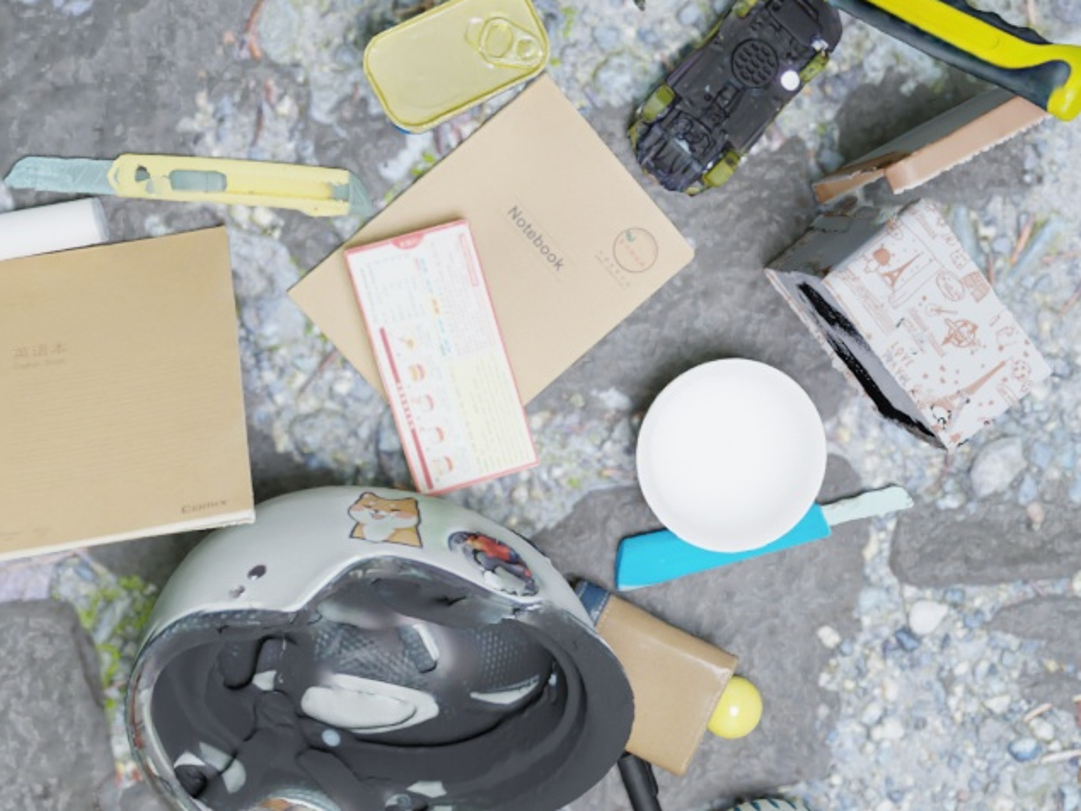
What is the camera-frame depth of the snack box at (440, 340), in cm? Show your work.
Edge pixels: (405, 233), (480, 483)
Real span across the view ≈ 15.8 cm
Apparent span = √((480 − 405)² + (483 − 233)²) = 261 px
Focal length ≈ 1560 px
Distance from the camera = focal length × real span ÷ apparent span = 1560 × 15.8 ÷ 261 = 94.4 cm
